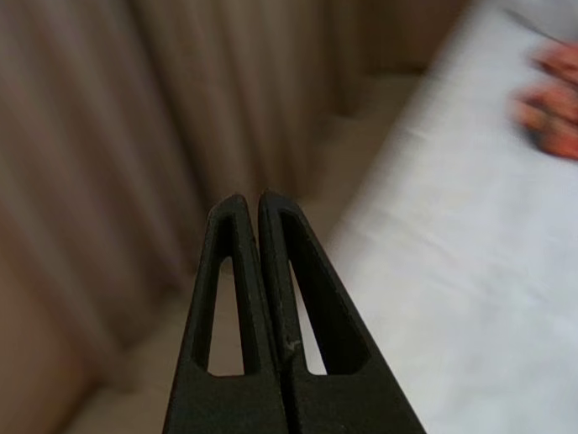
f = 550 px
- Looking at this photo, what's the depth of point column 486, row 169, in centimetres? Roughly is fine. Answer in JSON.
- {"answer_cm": 97}
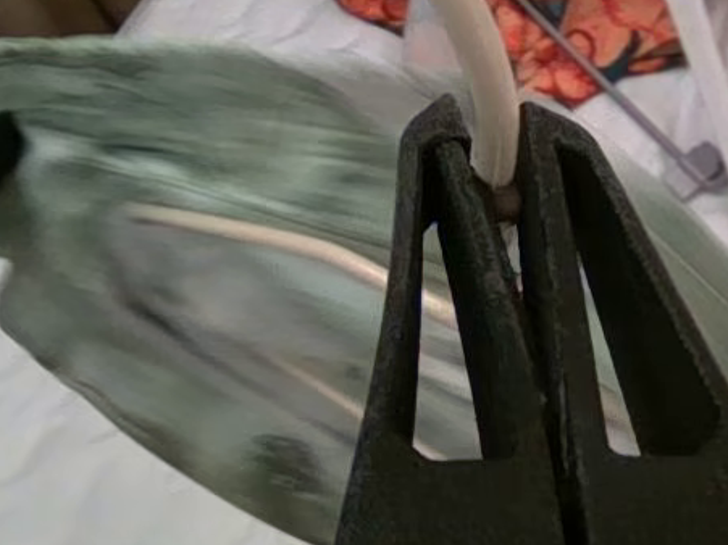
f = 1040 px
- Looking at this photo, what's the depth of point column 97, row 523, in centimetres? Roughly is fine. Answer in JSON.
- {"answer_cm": 82}
